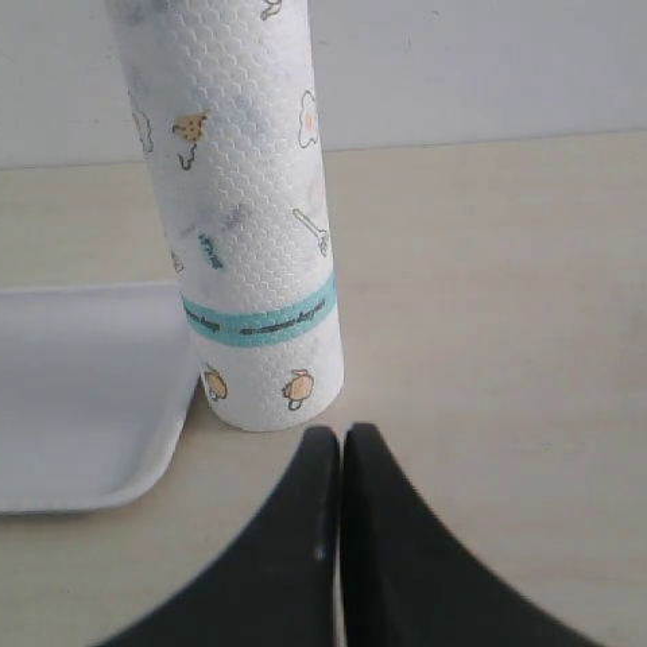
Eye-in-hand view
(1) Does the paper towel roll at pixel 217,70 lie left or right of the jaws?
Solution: Left, I think.
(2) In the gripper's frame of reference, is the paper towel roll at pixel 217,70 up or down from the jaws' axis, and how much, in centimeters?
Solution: Move 6.4cm up.
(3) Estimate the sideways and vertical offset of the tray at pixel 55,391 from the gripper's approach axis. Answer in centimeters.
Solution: Move 17.3cm to the left and 12.4cm down.
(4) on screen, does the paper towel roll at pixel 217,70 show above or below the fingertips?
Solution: The paper towel roll at pixel 217,70 appears above the fingertips in the photo.
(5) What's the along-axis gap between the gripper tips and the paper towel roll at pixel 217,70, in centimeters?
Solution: Looks like 17.1cm.
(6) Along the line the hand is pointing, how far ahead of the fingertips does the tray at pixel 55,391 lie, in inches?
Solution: 10.3in more.
